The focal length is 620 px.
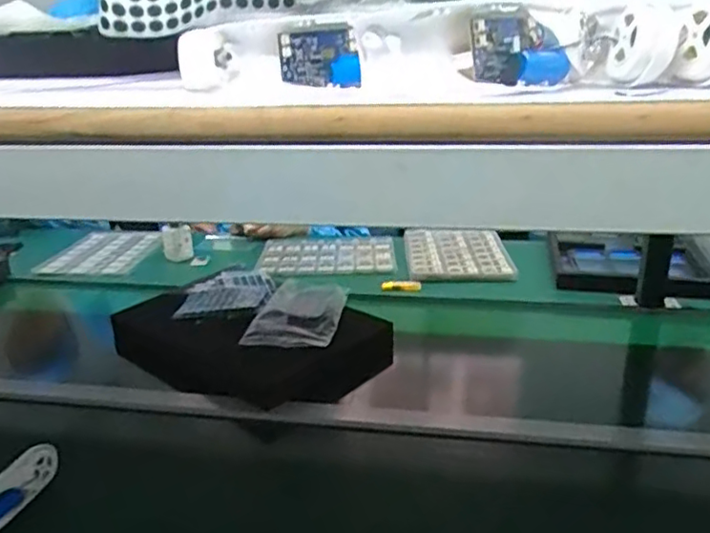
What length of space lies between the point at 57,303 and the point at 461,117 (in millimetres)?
1332

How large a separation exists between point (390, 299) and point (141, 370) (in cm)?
52.1

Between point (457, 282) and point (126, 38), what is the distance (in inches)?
31.87

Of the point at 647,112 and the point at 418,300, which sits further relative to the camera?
the point at 418,300

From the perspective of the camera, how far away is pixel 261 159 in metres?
0.310

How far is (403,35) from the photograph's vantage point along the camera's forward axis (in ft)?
1.137

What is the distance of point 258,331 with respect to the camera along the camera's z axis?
40.55 inches

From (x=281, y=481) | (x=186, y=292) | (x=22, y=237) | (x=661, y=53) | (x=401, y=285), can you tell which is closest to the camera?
(x=661, y=53)

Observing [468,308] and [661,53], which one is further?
[468,308]

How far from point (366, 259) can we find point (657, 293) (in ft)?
2.108

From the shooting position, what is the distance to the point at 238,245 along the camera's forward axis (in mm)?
1685

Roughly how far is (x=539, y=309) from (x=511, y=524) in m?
0.474

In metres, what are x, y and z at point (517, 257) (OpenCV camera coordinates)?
(0.380, -0.021, 1.443)

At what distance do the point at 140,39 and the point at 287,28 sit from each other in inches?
22.20

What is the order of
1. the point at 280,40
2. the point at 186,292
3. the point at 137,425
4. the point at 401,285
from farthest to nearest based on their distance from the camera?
1. the point at 401,285
2. the point at 186,292
3. the point at 137,425
4. the point at 280,40

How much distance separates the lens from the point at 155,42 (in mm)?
906

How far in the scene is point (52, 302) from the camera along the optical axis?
1422 mm

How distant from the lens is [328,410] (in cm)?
91.3

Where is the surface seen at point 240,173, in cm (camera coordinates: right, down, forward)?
(-5.8, -4.7, 31.0)

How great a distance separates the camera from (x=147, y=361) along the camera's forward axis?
4.028 feet

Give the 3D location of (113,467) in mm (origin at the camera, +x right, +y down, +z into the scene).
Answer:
(-375, 312, 960)

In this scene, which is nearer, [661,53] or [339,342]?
[661,53]

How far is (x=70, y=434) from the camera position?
0.954 m
